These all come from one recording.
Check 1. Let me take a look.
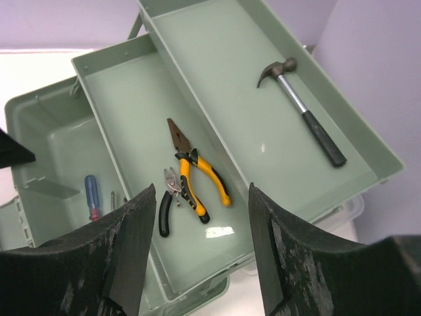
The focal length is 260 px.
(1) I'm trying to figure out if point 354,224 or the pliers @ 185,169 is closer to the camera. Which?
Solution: The pliers @ 185,169
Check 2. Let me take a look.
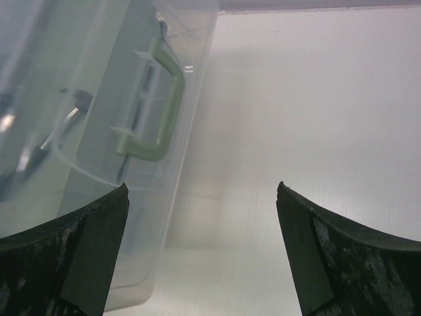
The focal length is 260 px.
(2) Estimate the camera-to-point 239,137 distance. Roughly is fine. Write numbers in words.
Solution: Forty-seven centimetres
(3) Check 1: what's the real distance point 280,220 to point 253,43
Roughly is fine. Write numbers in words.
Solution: Thirty-five centimetres
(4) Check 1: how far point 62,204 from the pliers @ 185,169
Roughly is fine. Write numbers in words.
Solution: Twenty-six centimetres
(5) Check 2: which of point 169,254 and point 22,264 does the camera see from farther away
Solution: Point 169,254
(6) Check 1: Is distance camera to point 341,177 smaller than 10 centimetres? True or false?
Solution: False
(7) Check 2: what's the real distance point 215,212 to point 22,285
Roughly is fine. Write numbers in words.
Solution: Thirty-eight centimetres
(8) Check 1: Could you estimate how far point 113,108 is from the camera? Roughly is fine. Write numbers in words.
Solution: Thirty-eight centimetres
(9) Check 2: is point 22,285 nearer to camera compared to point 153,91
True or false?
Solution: True
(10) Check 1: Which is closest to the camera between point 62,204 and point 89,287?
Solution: Point 89,287
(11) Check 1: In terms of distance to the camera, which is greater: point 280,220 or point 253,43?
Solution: Point 253,43
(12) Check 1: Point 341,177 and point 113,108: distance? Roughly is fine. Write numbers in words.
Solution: Thirty-two centimetres
